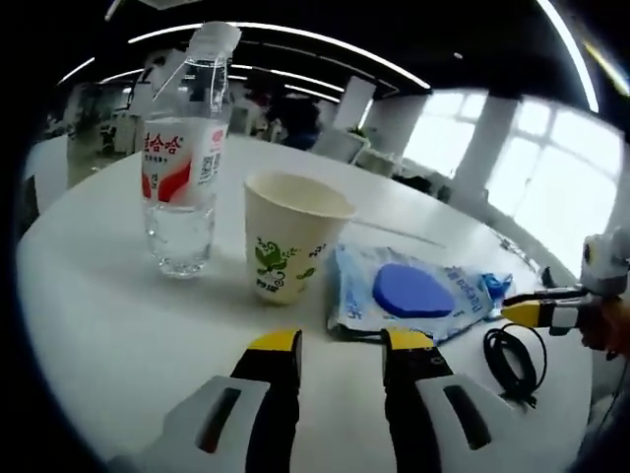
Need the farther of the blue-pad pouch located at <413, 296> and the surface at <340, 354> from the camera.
In this photo, of the blue-pad pouch located at <413, 296> and the surface at <340, 354>, the more distant one is the blue-pad pouch located at <413, 296>.
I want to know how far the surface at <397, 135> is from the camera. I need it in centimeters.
From the viewpoint of this photo, the surface at <397, 135> is 423.9 cm away.
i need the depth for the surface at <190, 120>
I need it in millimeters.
The surface at <190, 120> appears at a camera distance of 78 mm.
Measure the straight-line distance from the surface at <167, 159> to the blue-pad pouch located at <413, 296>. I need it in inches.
The distance from the surface at <167, 159> to the blue-pad pouch located at <413, 296> is 9.1 in.
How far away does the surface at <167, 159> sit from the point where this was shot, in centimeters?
The surface at <167, 159> sits 8.0 cm from the camera.
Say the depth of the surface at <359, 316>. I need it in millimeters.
From the lens, the surface at <359, 316> is about 153 mm away.
